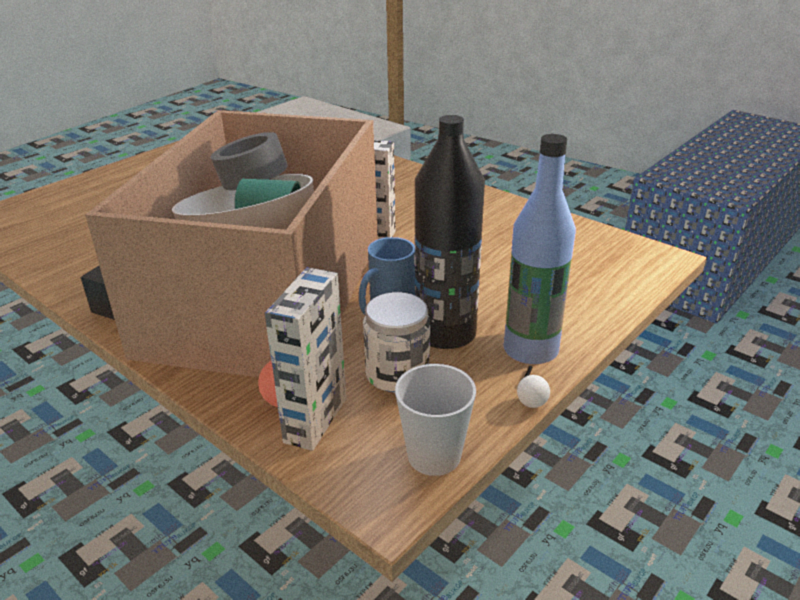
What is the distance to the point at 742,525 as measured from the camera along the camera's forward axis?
1746mm

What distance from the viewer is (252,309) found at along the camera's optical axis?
2.911 ft

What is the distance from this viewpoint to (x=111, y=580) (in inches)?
64.64

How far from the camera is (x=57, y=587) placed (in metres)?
1.629

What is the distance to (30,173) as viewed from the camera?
11.734 ft

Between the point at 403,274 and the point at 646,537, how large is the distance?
110.8 cm

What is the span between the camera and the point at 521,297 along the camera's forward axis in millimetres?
917

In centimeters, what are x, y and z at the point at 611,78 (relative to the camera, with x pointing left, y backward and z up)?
(-98.1, -334.5, 102.8)

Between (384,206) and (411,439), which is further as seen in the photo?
(384,206)

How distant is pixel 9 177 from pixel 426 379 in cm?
342.1

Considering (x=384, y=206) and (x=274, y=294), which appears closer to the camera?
(x=274, y=294)

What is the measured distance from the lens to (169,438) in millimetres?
2019

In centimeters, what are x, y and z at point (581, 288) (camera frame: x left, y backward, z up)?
(-28.1, -111.8, 1.8)

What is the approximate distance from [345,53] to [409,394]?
12.159ft

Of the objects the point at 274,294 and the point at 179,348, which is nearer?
the point at 274,294

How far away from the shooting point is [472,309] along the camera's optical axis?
976mm

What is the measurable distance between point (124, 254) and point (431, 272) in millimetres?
382

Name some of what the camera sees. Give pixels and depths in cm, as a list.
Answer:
- ball (533, 391): 86.9 cm
